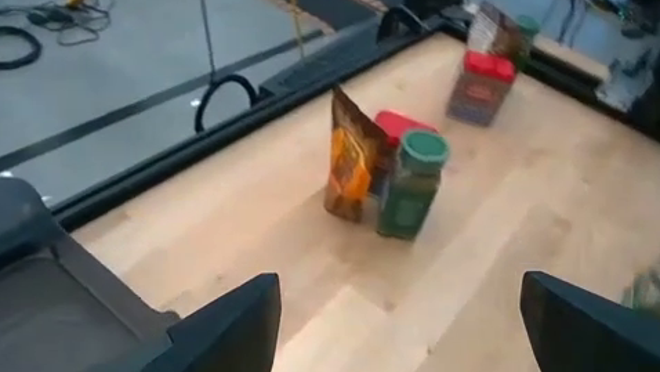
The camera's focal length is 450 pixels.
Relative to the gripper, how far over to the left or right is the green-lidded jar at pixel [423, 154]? right by 0.046 m
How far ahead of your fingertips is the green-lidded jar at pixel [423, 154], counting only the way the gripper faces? 0.275 m
